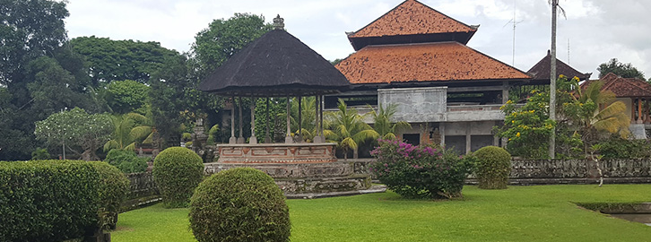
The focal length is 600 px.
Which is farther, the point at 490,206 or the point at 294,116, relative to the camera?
the point at 294,116

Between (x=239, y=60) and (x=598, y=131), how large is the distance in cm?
1892

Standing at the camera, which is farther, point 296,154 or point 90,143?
point 90,143

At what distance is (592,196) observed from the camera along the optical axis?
1512 cm

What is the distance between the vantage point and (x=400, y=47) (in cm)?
3288

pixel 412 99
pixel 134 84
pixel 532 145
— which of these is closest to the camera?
pixel 532 145

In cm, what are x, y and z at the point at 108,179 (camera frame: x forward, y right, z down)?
(1029, -373, 101)

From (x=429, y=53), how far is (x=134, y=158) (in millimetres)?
15884

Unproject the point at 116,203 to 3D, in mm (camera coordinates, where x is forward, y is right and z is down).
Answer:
(10624, -3707, 1453)

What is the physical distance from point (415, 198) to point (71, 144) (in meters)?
23.4

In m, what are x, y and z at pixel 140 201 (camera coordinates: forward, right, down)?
(14.53, -4.49, 1.94)

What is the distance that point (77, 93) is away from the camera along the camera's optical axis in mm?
37002

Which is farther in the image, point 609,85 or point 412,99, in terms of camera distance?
point 609,85

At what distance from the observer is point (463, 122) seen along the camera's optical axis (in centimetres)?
3001

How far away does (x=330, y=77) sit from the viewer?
58.9 feet

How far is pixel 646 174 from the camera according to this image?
19.8 metres

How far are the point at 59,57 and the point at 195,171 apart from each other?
29.3m

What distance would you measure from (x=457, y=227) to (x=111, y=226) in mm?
5563

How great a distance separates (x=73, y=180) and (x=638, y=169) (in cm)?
1880

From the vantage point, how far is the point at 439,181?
14.3 m

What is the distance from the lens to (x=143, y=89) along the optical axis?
46582mm

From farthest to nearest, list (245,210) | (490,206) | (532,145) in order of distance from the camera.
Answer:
(532,145) > (490,206) > (245,210)

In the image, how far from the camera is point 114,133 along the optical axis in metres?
34.2
